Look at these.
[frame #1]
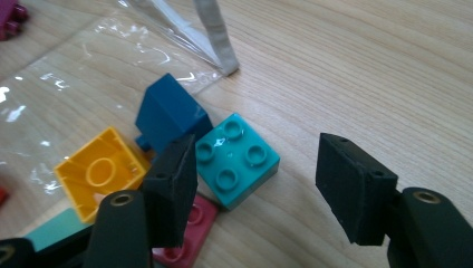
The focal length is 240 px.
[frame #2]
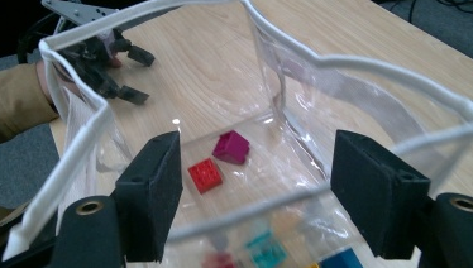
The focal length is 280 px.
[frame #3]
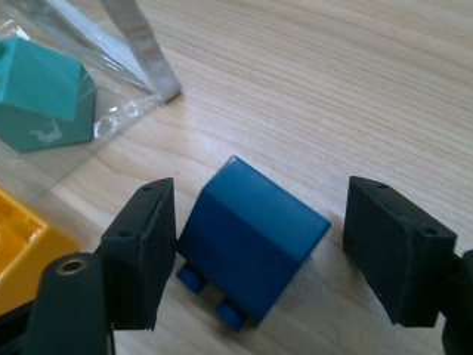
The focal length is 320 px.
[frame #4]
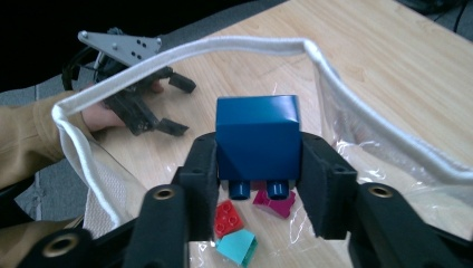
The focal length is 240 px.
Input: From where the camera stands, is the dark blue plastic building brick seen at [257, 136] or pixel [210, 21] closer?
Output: The dark blue plastic building brick seen at [257, 136]
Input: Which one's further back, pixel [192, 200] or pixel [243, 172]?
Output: Pixel [243, 172]
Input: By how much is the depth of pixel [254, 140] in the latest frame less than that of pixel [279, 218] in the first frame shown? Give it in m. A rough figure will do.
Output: 0.02 metres
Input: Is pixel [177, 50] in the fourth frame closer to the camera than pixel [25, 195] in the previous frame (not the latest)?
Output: No
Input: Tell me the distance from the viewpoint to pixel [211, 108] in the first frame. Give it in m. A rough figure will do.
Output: 0.14 metres
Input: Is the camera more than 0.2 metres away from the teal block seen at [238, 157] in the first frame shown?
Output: No
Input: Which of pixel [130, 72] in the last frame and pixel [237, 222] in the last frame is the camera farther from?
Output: Pixel [237, 222] in the last frame
